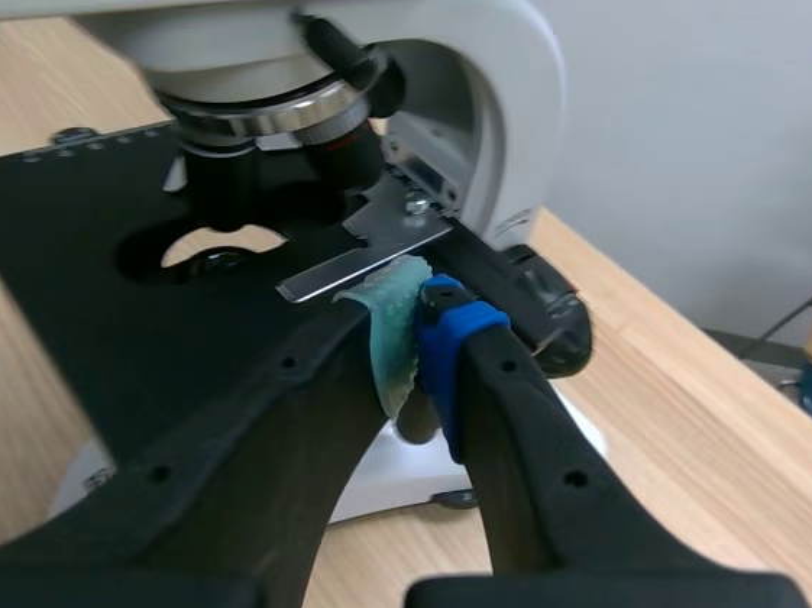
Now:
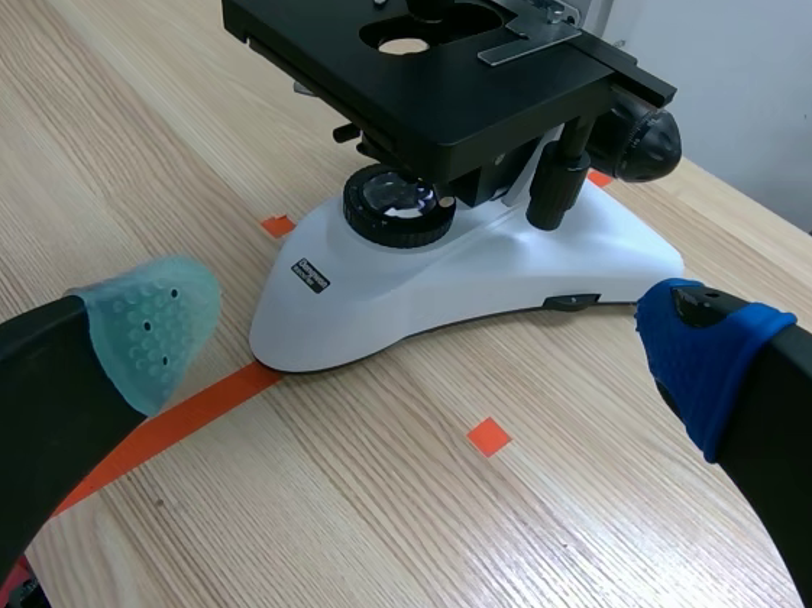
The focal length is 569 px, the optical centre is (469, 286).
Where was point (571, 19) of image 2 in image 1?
[449, 197]
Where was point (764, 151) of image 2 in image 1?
[742, 230]
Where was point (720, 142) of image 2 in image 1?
[697, 218]
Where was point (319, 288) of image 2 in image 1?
hidden
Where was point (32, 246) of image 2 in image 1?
out of view
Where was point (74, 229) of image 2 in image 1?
out of view
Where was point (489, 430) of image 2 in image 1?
out of view
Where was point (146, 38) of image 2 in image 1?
[33, 117]
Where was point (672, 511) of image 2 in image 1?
out of view
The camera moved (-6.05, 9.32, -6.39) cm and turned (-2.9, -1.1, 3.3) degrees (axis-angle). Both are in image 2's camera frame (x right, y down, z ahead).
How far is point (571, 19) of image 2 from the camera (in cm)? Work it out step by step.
Match in image 1: (449, 197)
Lens distortion: small
Without the rotation = (449, 197) rotated by (2.9, 1.1, -3.3) degrees = (454, 168)
Parallax in y = 168 - 19 = 149 px
Pixels from centre = 168 - 286 = -118 px
Depth = (focal length * move down - pixels from centre * move ahead) / parallax = (569 * 9.32 - (-118) * (-6.39)) / 149 = (5303.08 - 754.02) / 149 = 4549.06 / 149 = 30.5 cm
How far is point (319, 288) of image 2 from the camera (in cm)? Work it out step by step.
Match in image 1: hidden, so can't triangulate
Estimated depth ~ 30.9 cm
